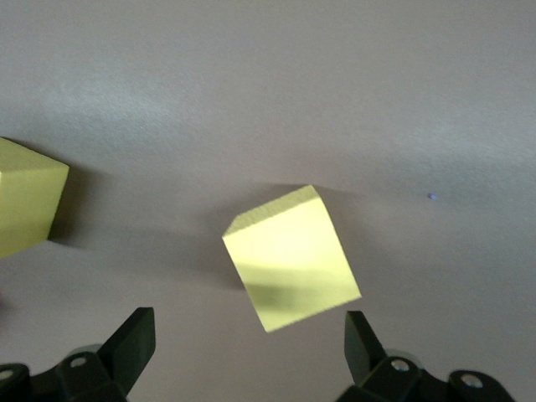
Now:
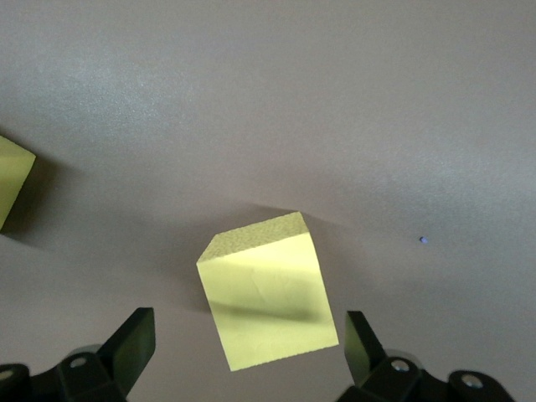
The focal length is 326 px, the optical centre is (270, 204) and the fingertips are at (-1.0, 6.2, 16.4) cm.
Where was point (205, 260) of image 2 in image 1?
[230, 233]
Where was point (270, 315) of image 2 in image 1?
[294, 278]
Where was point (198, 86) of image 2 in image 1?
[203, 82]
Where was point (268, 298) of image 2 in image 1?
[290, 263]
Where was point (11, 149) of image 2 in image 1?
[47, 163]
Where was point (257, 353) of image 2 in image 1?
[288, 314]
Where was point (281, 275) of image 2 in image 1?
[299, 240]
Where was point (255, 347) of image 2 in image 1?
[285, 308]
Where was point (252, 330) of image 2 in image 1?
[280, 292]
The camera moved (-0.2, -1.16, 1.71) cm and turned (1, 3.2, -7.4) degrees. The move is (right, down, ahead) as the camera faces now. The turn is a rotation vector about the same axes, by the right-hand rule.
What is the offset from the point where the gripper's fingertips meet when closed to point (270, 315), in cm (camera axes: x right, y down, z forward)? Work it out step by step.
In image 1: (294, 278)
Lens distortion: small
With the camera's turn undone = (294, 278) rotated by (-1, -3.2, 7.4) degrees = (266, 285)
Disparity in y = 285 - 315 = -30 px
Pixels from centre = 285 - 204 = 81 px
Depth = (focal length * move down - pixels from centre * move ahead) / disparity = (326 * (-1.16) - 81 * 1.71) / (-30) = (-378.16 - 138.51) / (-30) = -516.67 / (-30) = 17.2 cm
Right of the camera = (x - centre x) * depth / focal length = (270 - 270) * 17.2 / 326 = 0.0 cm
Down from the camera = (y - centre y) * depth / focal length = (315 - 204) * 17.2 / 326 = 5.9 cm
Offset = (right, down, depth) - fingertips = (0.0, 5.9, 17.2) - (-1.0, 6.2, 16.4) = (1.0, -0.3, 0.8) cm
Between the fingers? maybe
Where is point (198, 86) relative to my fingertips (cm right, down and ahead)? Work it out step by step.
In image 1: (203, 82)
Lens distortion: small
With the camera's turn undone = (203, 82) rotated by (-1, -3.2, 7.4) degrees = (200, 78)
Disparity in y = 78 - 86 = -8 px, too small to triangulate
Estimated depth: about 20.6 cm
Right of the camera = (x - centre x) * depth / focal length = (198 - 270) * 20.6 / 326 = -4.5 cm
Down from the camera = (y - centre y) * depth / focal length = (86 - 204) * 20.6 / 326 = -7.5 cm
Offset = (right, down, depth) - fingertips = (-4.5, -7.5, 20.6) - (-1.0, 6.2, 16.4) = (-3.5, -13.7, 4.2) cm
Between the fingers? no
